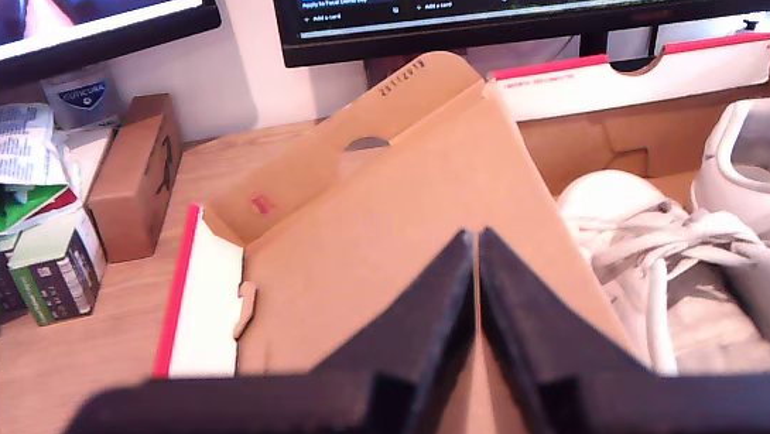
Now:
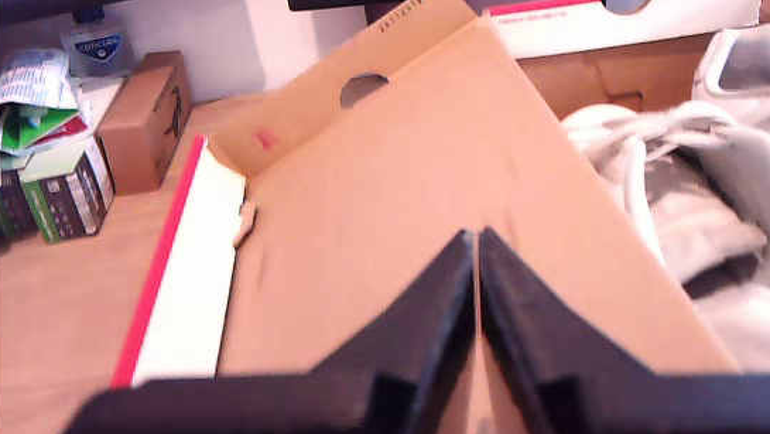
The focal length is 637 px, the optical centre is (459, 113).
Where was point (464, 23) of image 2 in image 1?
[467, 86]
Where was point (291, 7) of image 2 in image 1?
[287, 64]
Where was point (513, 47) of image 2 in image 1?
[517, 109]
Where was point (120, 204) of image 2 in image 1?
[113, 273]
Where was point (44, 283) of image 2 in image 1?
[40, 374]
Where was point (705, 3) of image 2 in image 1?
[715, 62]
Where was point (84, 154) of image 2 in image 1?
[74, 232]
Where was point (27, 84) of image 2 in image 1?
[12, 157]
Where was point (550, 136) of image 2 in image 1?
[569, 264]
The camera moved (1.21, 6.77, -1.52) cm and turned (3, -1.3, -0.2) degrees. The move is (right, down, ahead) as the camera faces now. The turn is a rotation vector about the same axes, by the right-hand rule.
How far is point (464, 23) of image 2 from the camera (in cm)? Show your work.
Same point in image 1: (467, 86)
Lens distortion: small
Corrected for the turn = (467, 86) rotated by (-3, 1.3, 0.2) degrees = (481, 119)
Parallax in y = 119 - 23 = 96 px
Pixels from centre = 119 - 113 = 6 px
Depth = (focal length × move down - pixels from centre × move ahead) / parallax = (637 × 6.77 - 6 × (-1.52)) / 96 = (4312.49 - (-9.12)) / 96 = 4321.61 / 96 = 45.0 cm
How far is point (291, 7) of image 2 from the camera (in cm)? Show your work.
Same point in image 1: (287, 64)
Lens distortion: small
Corrected for the turn = (287, 64) rotated by (-3, 1.3, 0.2) degrees = (303, 97)
Parallax in y = 97 - 7 = 90 px
Pixels from centre = 97 - 113 = -16 px
Depth = (focal length × move down - pixels from centre × move ahead) / parallax = (637 × 6.77 - (-16) × (-1.52)) / 90 = (4312.49 - 24.32) / 90 = 4288.17 / 90 = 47.6 cm
